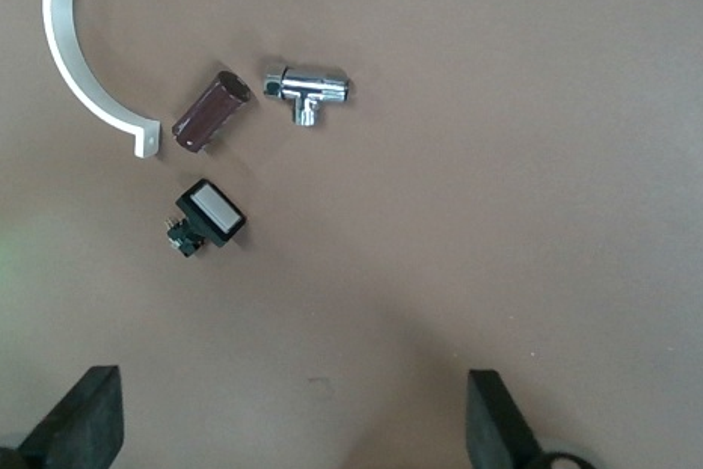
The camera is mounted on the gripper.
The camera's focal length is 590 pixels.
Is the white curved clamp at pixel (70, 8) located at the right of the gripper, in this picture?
No
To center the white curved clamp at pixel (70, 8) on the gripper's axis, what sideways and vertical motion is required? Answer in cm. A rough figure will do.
Left 19 centimeters and up 17 centimeters
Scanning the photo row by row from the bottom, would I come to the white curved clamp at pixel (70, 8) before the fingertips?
No
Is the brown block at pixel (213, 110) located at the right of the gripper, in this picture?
No
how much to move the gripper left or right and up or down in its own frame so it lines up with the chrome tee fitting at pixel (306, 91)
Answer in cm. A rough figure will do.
Left 1 centimeter, up 10 centimeters
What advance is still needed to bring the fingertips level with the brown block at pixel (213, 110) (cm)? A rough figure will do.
About 27 centimeters
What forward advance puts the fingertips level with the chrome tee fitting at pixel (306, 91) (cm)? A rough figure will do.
About 25 centimeters
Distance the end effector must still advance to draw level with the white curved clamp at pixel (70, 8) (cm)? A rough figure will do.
About 30 centimeters
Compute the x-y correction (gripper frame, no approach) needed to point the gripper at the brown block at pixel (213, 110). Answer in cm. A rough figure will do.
Left 8 centimeters and up 9 centimeters
